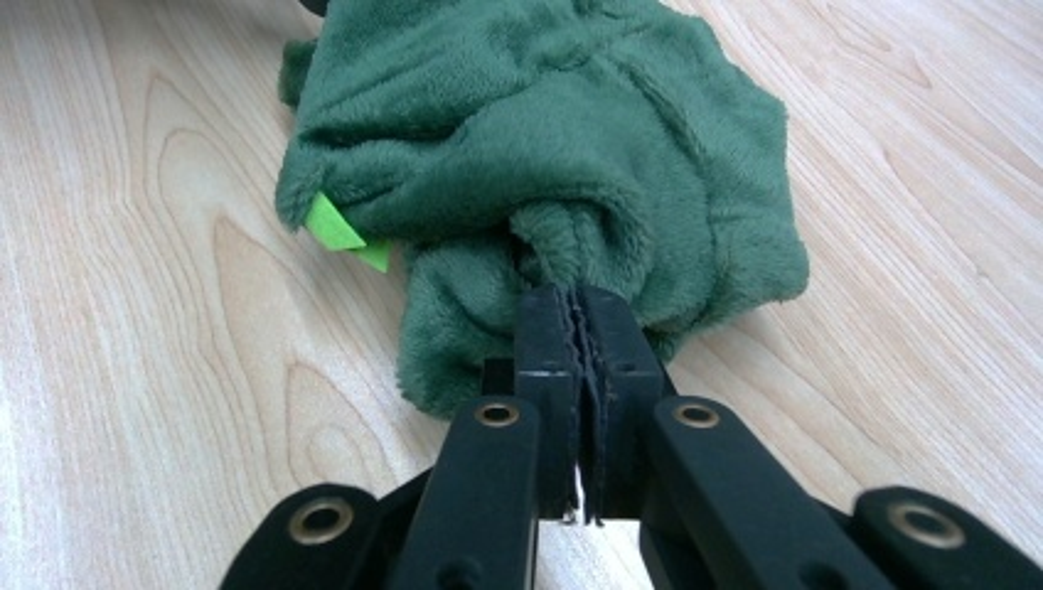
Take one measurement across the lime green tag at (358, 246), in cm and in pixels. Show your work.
True size ≈ 2.3 cm
Edges: (308, 209), (387, 267)
Size in pixels = √((387 − 308)² + (267 − 209)²) = 98 px
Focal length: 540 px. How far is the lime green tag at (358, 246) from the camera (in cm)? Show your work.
Distance from the camera = focal length × true size ÷ size in pixels = 540 × 2.3 ÷ 98 = 12.7 cm
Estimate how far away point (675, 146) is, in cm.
13.0
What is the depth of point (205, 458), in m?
0.134
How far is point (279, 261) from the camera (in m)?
0.161
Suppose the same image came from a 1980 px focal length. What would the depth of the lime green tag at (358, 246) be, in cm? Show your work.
Distance from the camera = focal length × true size ÷ size in pixels = 1980 × 2.3 ÷ 98 = 46.5 cm
